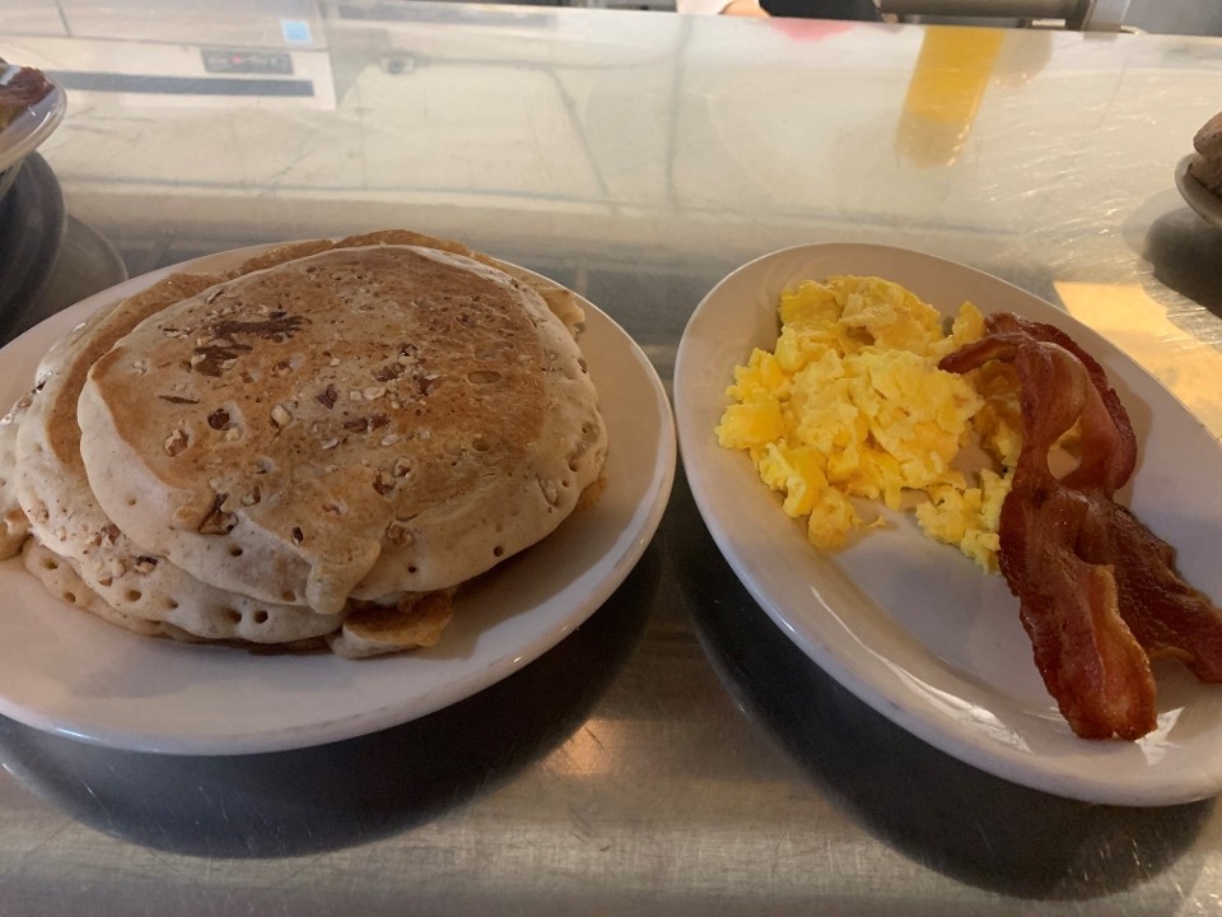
Prompt: Along its longest axis, how long is the pancake near (x=345, y=426) in inches?
Response: 5.8

Prompt: The cooked bacon strip near (x=1055, y=525) — depth in inches?
Response: 13.6

Prompt: the cooked bacon strip near (x=1055, y=525) broader than 3.2 inches
Yes or no?
Response: No.

Prompt: Not the length, the width: how wide is the yellow scrambled egg pile in inches?
Response: 3.8

